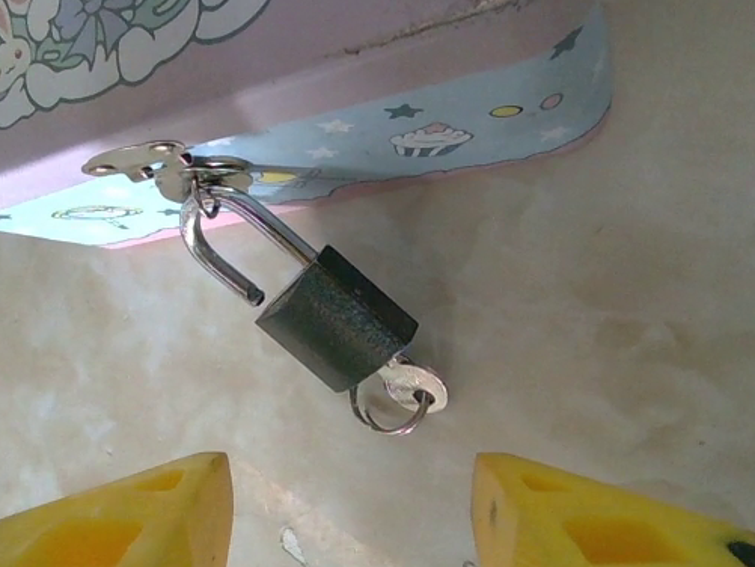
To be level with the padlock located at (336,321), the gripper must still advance 0.041 m.
